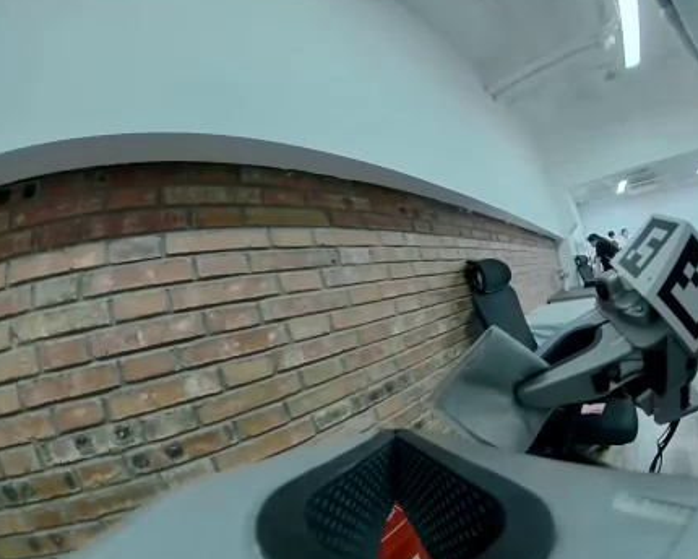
Question: Tell me the distance between the camera and the surface at (x=203, y=475). In m, please. Reply in plain English.
Answer: The surface at (x=203, y=475) lies at roughly 0.385 m from the camera.

Question: How far does the surface at (x=331, y=431) lie from the point of view of this shot? In m, please. Reply in plain English.
Answer: The distance from the camera to the surface at (x=331, y=431) is 0.560 m.

Question: Figure out the depth difference between the surface at (x=430, y=90) and the closer surface at (x=219, y=411)
In m, please. Reply in plain English.
Answer: Seen from the camera, the surface at (x=430, y=90) lies further off than the surface at (x=219, y=411) by about 0.585 m.

